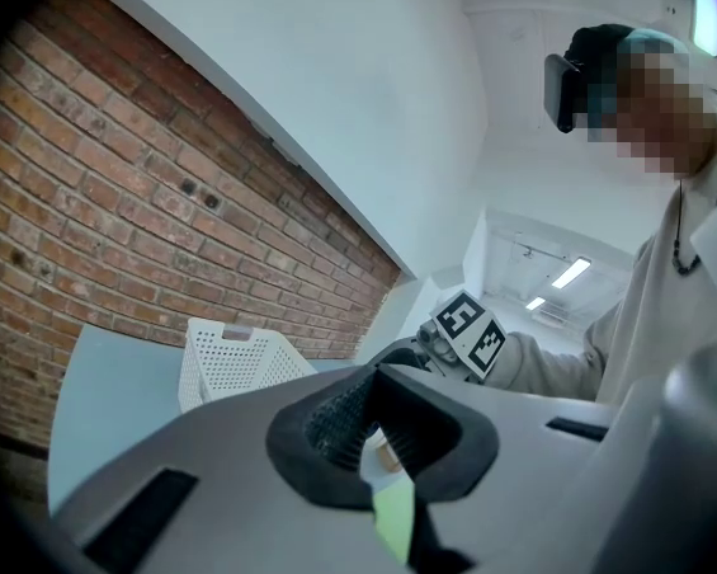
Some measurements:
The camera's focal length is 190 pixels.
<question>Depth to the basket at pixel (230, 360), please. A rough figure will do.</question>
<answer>44 cm</answer>
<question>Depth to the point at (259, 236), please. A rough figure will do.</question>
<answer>56 cm</answer>
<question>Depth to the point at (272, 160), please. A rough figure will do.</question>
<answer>47 cm</answer>
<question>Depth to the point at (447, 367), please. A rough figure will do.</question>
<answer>22 cm</answer>
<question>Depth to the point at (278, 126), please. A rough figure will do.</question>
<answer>34 cm</answer>
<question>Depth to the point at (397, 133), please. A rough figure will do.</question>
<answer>58 cm</answer>
